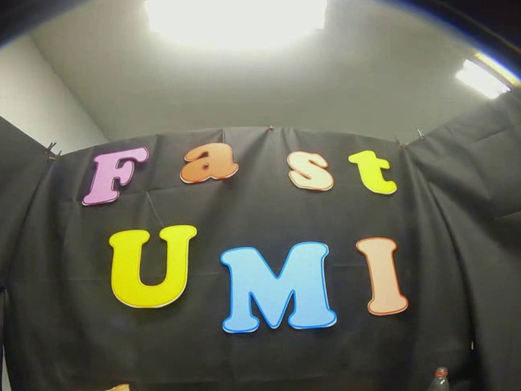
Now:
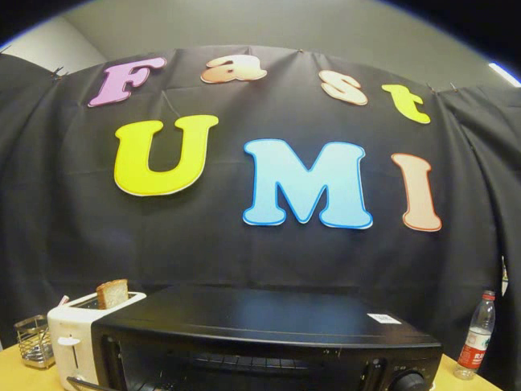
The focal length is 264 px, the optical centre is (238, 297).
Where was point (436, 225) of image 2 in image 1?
[401, 305]
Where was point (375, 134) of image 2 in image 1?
[341, 220]
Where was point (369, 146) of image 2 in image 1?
[334, 238]
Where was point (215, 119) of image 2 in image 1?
[194, 230]
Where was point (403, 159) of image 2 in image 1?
[367, 245]
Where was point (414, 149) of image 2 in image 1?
[379, 227]
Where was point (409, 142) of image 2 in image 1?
[375, 220]
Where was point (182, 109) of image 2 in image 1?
[165, 217]
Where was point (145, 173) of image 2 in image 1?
[138, 286]
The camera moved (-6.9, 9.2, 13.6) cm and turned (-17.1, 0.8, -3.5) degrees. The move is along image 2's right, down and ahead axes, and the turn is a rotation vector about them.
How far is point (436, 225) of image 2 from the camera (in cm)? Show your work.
In image 1: (401, 305)
Lens distortion: too large to triangulate
Depth by eye ≈ 63.4 cm
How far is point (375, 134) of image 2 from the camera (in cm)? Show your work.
In image 1: (341, 220)
Lens distortion: too large to triangulate
Depth by eye ≈ 61.2 cm
